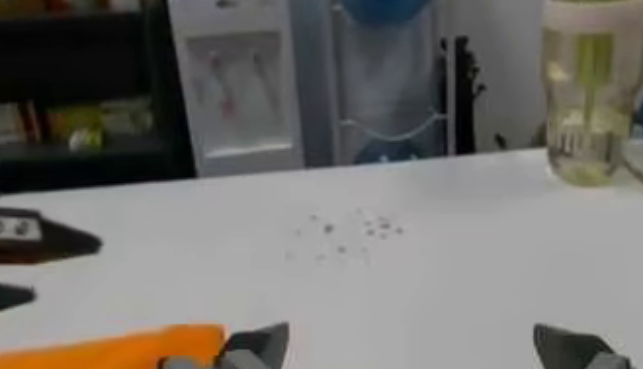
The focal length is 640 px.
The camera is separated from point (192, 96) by 1.7 metres.
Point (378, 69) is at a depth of 2.1 metres.
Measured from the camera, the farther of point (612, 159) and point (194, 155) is point (194, 155).
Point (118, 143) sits 1.9 metres from the camera.
